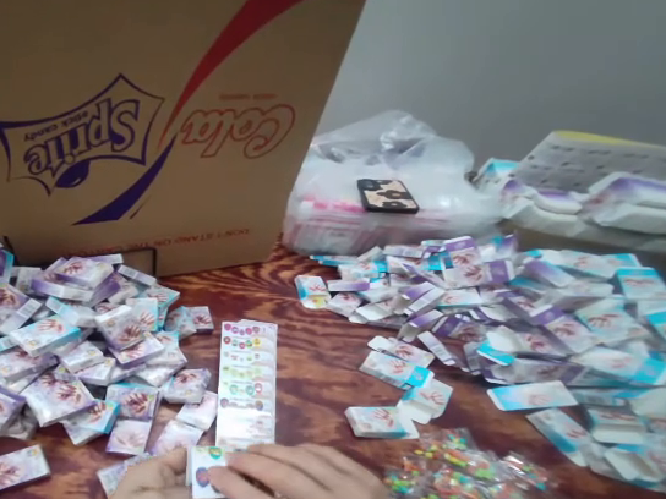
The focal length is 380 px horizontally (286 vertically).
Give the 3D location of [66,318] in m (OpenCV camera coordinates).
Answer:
(-0.261, 0.084, 0.326)

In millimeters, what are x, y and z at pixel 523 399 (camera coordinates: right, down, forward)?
(246, 271, 598)

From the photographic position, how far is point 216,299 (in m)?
0.598

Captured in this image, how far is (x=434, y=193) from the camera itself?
0.787 metres

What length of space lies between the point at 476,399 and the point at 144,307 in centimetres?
47.5

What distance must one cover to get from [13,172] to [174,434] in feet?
1.355

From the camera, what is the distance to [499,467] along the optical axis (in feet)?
1.579

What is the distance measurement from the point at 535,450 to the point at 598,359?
7.41 inches

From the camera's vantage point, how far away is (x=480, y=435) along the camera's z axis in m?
0.523

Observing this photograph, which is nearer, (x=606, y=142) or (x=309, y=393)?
(x=309, y=393)

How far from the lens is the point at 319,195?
0.728 metres

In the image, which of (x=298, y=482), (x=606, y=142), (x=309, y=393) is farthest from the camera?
(x=606, y=142)

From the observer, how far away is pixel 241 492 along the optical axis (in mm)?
202

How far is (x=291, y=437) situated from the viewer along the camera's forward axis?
0.422 meters

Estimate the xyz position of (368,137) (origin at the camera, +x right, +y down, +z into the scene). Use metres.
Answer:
(0.050, -0.287, 0.941)

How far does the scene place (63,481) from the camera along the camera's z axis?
0.881 feet

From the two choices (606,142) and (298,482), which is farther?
(606,142)

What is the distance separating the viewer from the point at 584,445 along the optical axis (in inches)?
21.70

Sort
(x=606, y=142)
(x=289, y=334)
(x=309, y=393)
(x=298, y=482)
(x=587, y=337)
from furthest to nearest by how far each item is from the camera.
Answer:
(x=606, y=142), (x=587, y=337), (x=289, y=334), (x=309, y=393), (x=298, y=482)

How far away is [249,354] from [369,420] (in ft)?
0.570

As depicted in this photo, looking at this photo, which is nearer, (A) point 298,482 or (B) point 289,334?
(A) point 298,482

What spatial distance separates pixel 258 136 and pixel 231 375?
393mm

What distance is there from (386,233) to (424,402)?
386mm
